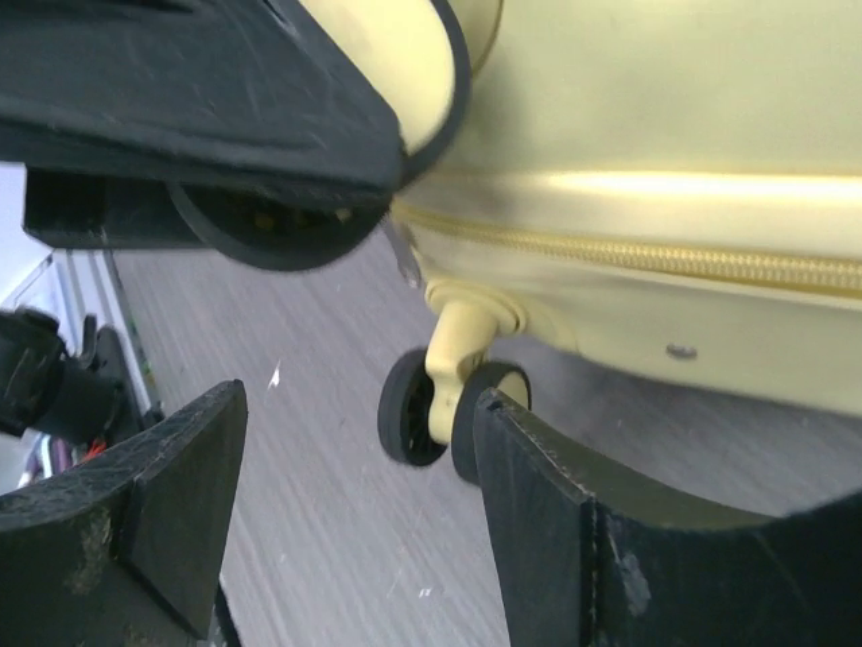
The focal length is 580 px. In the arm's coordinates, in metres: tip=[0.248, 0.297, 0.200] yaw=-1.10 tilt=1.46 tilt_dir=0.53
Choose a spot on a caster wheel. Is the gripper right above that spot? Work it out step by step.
Caster wheel: at (488, 374)
Going straight down, the gripper lands at: (357, 401)
Gap right in the image ≈ 0.015 m
Gap up in the image ≈ 0.038 m
Image right, in the arm's axes = (cos(yaw), sin(yaw)) = (cos(-1.10), sin(-1.10)) = (0.454, -0.891)
Image up, in the arm's axes = (-sin(yaw), cos(yaw)) = (0.891, 0.454)
Move = gap right · image right + gap up · image up = 0.015 · (0.454, -0.891) + 0.038 · (0.891, 0.454) = (0.041, 0.004) m
Goal = tip + move = (0.248, 0.297) + (0.041, 0.004) = (0.289, 0.301) m
Distance to move = √(0.041² + 0.004²) = 0.041 m
Lined up (within 0.02 m)? 0.041 ≥ 0.02, so no
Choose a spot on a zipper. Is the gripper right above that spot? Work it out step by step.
Zipper: at (861, 279)
Going straight down, the gripper lands at: (357, 401)
Gap right in the image ≈ 0.113 m
Gap up in the image ≈ 0.010 m
Image right, in the arm's axes = (cos(yaw), sin(yaw)) = (cos(-1.10), sin(-1.10)) = (0.454, -0.891)
Image up, in the arm's axes = (-sin(yaw), cos(yaw)) = (0.891, 0.454)
Move = gap right · image right + gap up · image up = 0.113 · (0.454, -0.891) + 0.010 · (0.891, 0.454) = (0.060, -0.096) m
Goal = tip + move = (0.248, 0.297) + (0.060, -0.096) = (0.308, 0.201) m
Distance to move = √(0.060² + (-0.096)²) = 0.113 m
Lined up (within 0.02 m)? 0.113 ≥ 0.02, so no
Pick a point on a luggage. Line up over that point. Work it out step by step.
Luggage: at (675, 214)
Going straight down, the gripper lands at: (357, 401)
Gap right in the image ≈ 0.083 m
Gap up in the image ≈ 0.030 m
Image right, in the arm's axes = (cos(yaw), sin(yaw)) = (cos(-1.10), sin(-1.10)) = (0.454, -0.891)
Image up, in the arm's axes = (-sin(yaw), cos(yaw)) = (0.891, 0.454)
Move = gap right · image right + gap up · image up = 0.083 · (0.454, -0.891) + 0.030 · (0.891, 0.454) = (0.064, -0.060) m
Goal = tip + move = (0.248, 0.297) + (0.064, -0.060) = (0.312, 0.237) m
Distance to move = √(0.064² + (-0.060)²) = 0.088 m
Lined up already (within 0.02 m)? 0.088 ≥ 0.02, so no
